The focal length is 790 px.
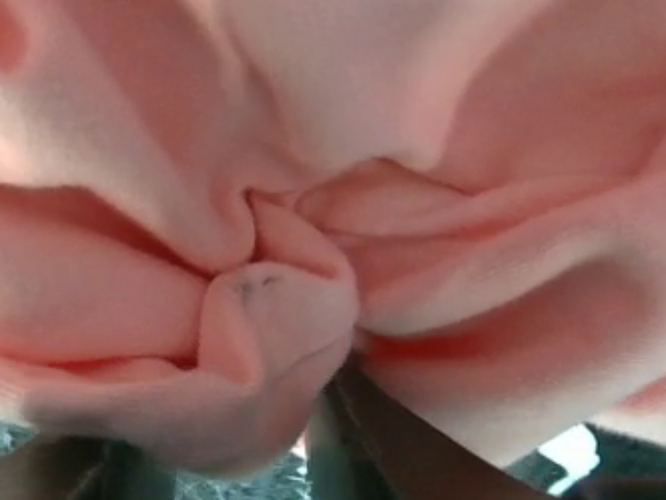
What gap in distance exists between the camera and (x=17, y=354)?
0.106 m

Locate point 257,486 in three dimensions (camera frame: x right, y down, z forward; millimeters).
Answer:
(-19, 59, 195)

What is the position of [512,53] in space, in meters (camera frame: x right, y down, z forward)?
(0.024, -0.026, 0.108)

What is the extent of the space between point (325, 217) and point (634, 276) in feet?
0.143

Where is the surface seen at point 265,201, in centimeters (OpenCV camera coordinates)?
(-1.0, -0.7, 11.8)

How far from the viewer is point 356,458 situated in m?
0.089

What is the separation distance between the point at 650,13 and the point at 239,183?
0.059 m

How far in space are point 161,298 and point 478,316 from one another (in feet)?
0.156

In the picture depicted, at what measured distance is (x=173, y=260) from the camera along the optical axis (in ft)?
0.373

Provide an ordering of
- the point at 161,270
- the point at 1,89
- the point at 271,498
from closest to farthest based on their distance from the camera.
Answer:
1. the point at 1,89
2. the point at 161,270
3. the point at 271,498

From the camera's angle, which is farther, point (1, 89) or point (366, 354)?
point (366, 354)

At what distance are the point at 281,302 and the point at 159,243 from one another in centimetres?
2.0

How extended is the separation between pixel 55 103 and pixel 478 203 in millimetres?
61

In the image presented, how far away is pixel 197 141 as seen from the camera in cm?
10.8

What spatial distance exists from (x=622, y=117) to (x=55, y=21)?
77 millimetres

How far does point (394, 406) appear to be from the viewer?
0.106m

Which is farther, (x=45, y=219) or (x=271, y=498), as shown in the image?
(x=271, y=498)

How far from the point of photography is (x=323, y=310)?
11.7 cm

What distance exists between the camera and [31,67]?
0.299ft

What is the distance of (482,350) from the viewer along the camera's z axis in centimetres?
12.4

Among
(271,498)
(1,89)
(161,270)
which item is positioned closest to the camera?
(1,89)

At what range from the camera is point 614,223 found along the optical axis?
0.350 feet

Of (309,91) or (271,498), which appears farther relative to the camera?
(271,498)
